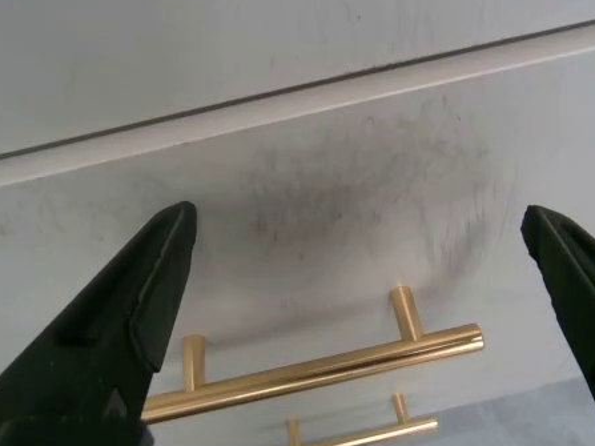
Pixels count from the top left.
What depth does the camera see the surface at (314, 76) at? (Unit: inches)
5.1 inches
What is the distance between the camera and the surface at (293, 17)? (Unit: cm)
12.0 centimeters
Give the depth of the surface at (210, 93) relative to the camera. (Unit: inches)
5.2 inches
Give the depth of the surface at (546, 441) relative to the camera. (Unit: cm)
45.5 centimeters
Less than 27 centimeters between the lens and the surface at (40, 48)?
yes
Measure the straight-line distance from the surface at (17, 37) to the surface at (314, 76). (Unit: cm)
7.8 centimeters
